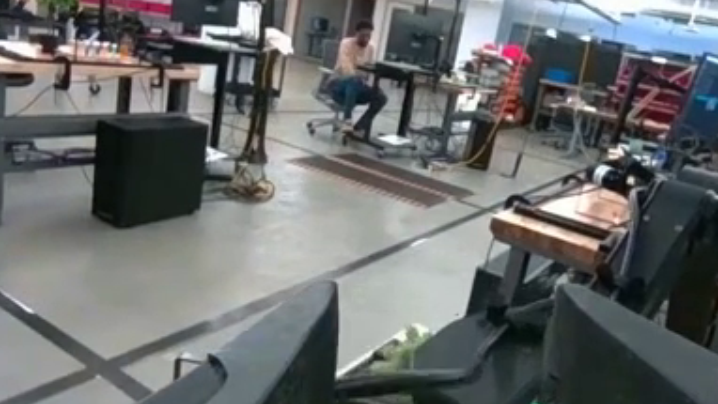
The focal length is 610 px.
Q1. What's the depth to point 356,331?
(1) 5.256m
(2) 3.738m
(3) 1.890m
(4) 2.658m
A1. (4) 2.658m

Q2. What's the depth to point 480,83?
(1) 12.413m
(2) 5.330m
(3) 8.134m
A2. (2) 5.330m

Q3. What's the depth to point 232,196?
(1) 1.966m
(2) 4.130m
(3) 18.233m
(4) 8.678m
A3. (2) 4.130m

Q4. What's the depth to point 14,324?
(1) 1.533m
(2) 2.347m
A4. (2) 2.347m

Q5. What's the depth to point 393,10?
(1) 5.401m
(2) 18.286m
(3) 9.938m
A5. (1) 5.401m

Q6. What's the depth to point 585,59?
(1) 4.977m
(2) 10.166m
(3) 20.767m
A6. (1) 4.977m

